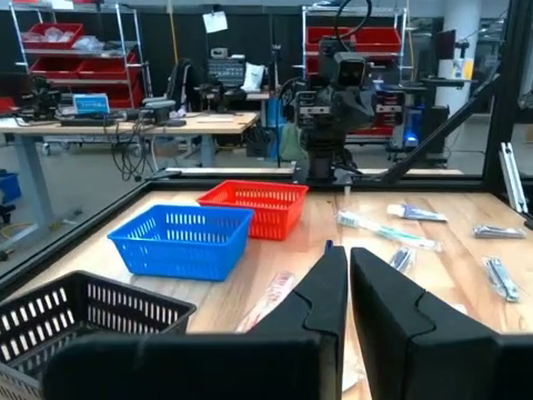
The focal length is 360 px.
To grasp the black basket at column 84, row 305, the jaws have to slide left.
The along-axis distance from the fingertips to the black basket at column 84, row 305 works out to 20 centimetres.
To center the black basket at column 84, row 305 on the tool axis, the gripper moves 24 centimetres to the left and 16 centimetres down.
